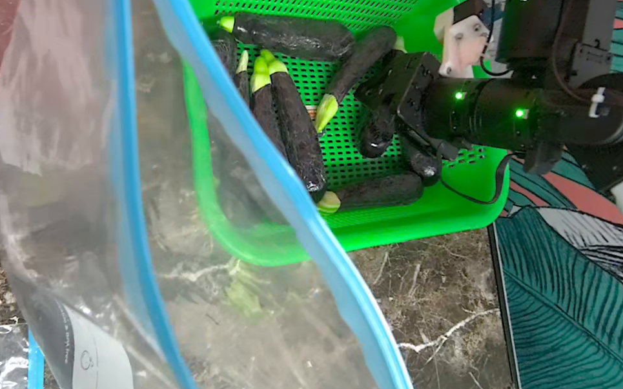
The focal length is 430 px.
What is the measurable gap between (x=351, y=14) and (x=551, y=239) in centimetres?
42.6

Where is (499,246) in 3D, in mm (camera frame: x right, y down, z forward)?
(285, 76, 754)

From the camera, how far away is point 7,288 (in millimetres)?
311

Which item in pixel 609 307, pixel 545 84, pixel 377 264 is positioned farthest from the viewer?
pixel 609 307

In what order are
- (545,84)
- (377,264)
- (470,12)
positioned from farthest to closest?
(377,264) → (470,12) → (545,84)

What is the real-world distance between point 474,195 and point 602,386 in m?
0.322

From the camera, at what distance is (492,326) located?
0.646 metres

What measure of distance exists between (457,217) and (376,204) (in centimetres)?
8.2

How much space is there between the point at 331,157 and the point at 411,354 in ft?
0.792

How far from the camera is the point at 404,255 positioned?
0.567 meters

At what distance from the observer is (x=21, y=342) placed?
0.312m

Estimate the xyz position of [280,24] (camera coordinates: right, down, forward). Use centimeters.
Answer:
(-3.7, -17.0, 46.2)

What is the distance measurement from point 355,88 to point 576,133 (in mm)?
263

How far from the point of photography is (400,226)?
1.457 feet

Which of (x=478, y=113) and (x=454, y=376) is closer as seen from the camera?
(x=478, y=113)

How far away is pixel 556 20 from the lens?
0.344 m

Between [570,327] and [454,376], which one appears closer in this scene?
[454,376]

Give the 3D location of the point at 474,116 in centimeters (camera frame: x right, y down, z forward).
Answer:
(13.1, -6.2, 39.2)

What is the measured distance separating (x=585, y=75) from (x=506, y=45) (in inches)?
2.49

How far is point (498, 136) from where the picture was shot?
14.81 inches

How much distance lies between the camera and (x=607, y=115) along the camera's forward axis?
0.304 m

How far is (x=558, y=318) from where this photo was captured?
2.268 ft

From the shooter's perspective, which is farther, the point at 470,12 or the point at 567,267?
the point at 567,267
